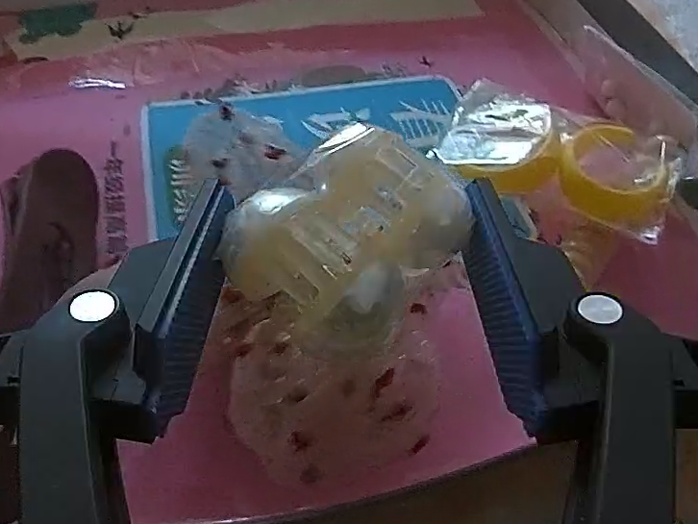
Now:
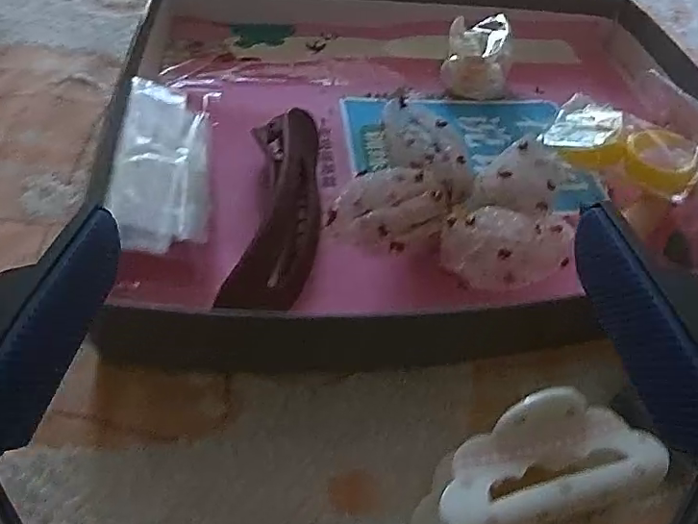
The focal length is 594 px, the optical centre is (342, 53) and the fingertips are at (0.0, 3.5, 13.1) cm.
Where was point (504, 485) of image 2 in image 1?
out of view
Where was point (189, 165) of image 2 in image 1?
out of view
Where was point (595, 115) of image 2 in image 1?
[511, 112]
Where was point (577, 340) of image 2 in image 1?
[496, 473]
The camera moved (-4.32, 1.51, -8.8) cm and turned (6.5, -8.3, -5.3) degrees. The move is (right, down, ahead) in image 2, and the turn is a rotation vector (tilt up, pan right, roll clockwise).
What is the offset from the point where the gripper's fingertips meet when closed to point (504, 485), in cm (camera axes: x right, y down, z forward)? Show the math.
Match in image 1: out of view, so can't triangulate
Depth ≈ 12.2 cm
Right of the camera ≈ 4.3 cm
Down from the camera ≈ 11.4 cm
From the fingertips = (right, down, depth) - fingertips = (4.3, 11.4, 12.2) - (0.0, 3.5, 13.1) = (4.3, 7.9, -0.9) cm
Would closing now pinch that exact spot? no
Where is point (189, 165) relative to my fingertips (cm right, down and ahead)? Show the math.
Match in image 1: out of view, so can't triangulate
Depth ≈ 22.1 cm
Right of the camera ≈ -5.9 cm
Down from the camera ≈ 4.4 cm
From the fingertips = (right, down, depth) - fingertips = (-5.9, 4.4, 22.1) - (0.0, 3.5, 13.1) = (-5.9, 0.9, 9.0) cm
Would closing now pinch that exact spot? no
